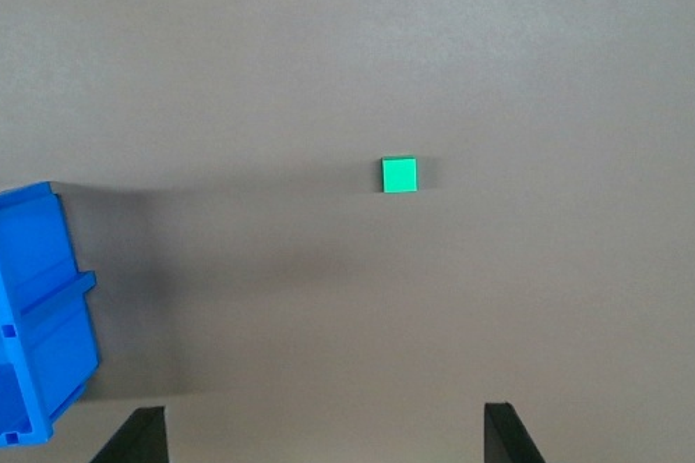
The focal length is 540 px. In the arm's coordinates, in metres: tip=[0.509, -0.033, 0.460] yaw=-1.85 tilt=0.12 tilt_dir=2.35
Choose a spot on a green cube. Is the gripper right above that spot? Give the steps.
Green cube: at (401, 169)
Spot straight below the gripper: (372, 179)
Offset right in the image ≈ 0.032 m
Offset up in the image ≈ 0.015 m
Image right, in the arm's axes = (cos(yaw), sin(yaw)) = (cos(-1.85), sin(-1.85)) = (-0.276, -0.961)
Image up, in the arm's axes = (-sin(yaw), cos(yaw)) = (0.961, -0.276)
Move = offset right * image right + offset up * image up = 0.032 * (-0.276, -0.961) + 0.015 * (0.961, -0.276) = (0.006, -0.035) m
Goal = tip + move = (0.509, -0.033) + (0.006, -0.035) = (0.515, -0.068) m
Distance to move = sqrt(0.006^2 + (-0.035)^2) = 0.036 m
Lined up (within 0.02 m)? 0.036 >= 0.02, so no
